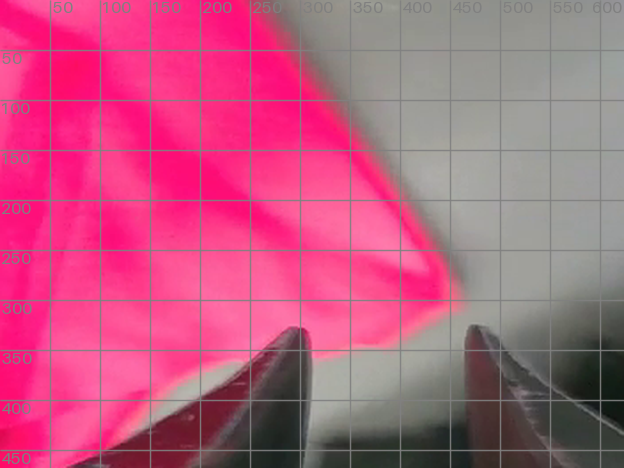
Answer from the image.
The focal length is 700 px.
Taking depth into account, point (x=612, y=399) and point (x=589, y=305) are five centimetres apart.
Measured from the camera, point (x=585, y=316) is twenty-eight centimetres away.
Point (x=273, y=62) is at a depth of twenty-five centimetres.
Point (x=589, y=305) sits twenty-eight centimetres from the camera.
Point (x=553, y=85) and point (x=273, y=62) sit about ten centimetres from each other.
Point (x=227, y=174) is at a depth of twenty-seven centimetres.
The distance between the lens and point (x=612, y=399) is twenty-four centimetres.
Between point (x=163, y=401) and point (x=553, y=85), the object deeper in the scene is point (x=163, y=401).
